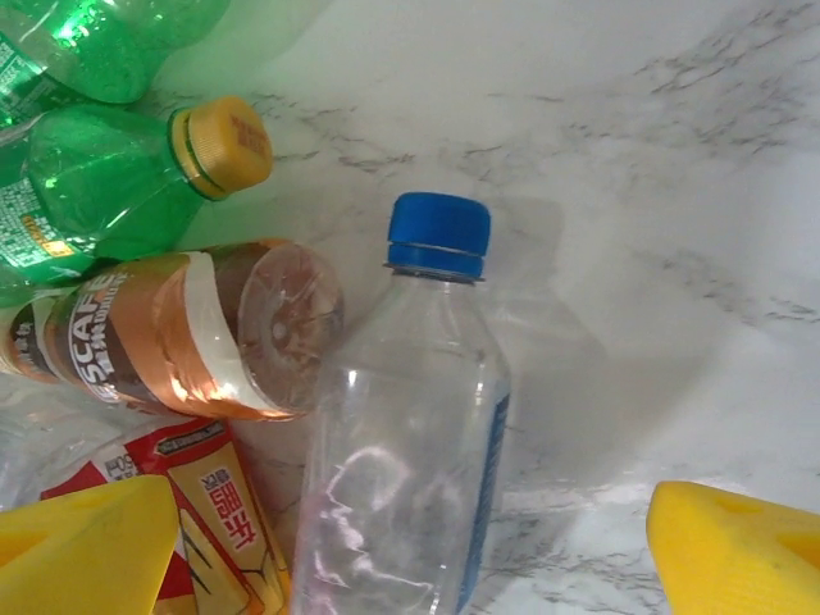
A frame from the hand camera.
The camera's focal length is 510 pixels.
Approach-axis distance from fingertips to the blue cap, please. Use centimetres. Digits only.

7.2

In the left-right direction, how far is the blue cap from the fingers? Use centimetres. Digits only. Count right as positive.

0.7

